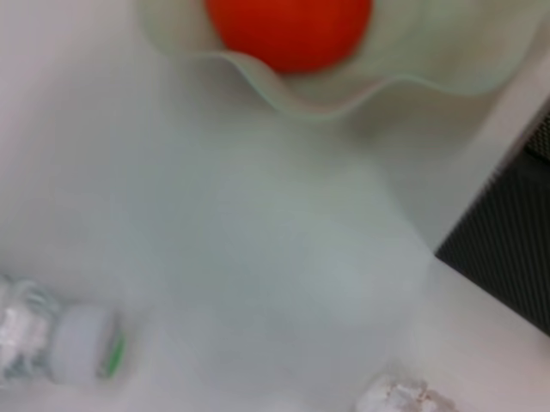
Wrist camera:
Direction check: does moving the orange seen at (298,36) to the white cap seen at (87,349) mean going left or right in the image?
Left.

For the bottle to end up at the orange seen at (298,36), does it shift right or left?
Right.

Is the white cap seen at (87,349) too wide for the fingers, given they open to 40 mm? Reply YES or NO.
NO.

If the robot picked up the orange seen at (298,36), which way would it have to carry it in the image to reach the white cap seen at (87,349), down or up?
Down.

